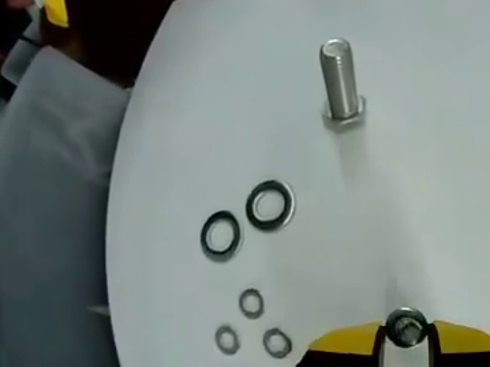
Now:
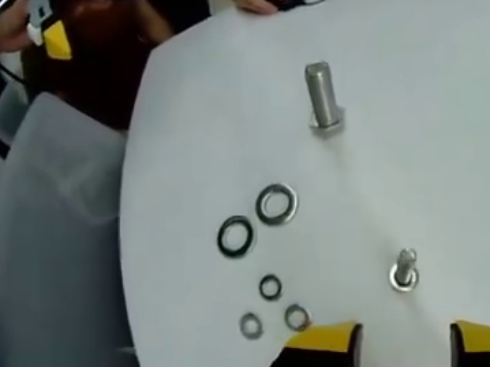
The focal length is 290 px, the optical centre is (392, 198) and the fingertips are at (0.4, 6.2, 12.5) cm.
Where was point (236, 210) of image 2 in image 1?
[224, 205]
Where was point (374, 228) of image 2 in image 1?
[378, 243]
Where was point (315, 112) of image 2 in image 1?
[330, 100]
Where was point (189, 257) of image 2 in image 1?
[170, 249]
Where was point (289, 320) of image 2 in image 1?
[267, 344]
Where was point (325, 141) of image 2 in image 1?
[338, 135]
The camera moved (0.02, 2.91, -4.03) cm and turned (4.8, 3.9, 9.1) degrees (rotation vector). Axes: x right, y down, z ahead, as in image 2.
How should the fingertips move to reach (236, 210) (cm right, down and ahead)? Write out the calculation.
Same point in image 1: (224, 205)
Lens distortion: noticeable, but triangulation still works here
Corrected for the turn = (224, 205) rotated by (-4.8, -3.9, -9.1) degrees = (200, 260)
Disparity in y = 260 - 210 = 50 px
Pixels from centre = 260 - 198 = 62 px
Depth = (focal length * move down - pixels from centre * move ahead) / disparity = (290 * 2.91 - 62 * (-4.03)) / 50 = (843.9 - (-249.86)) / 50 = 1093.76 / 50 = 21.9 cm
Right of the camera ~ -13.2 cm
Down from the camera ~ 1.0 cm
From the fingertips = (right, down, depth) - fingertips = (-13.2, 1.0, 21.9) - (0.4, 6.2, 12.5) = (-13.6, -5.2, 9.4) cm
Between the fingers? no
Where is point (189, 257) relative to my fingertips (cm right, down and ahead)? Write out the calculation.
Same point in image 1: (170, 249)
Lens distortion: too large to triangulate
Depth by eye ~ 19.4 cm
Right of the camera ~ -16.9 cm
Down from the camera ~ 4.9 cm
From the fingertips = (right, down, depth) - fingertips = (-16.9, 4.9, 19.4) - (0.4, 6.2, 12.5) = (-17.3, -1.3, 6.9) cm
Between the fingers? no
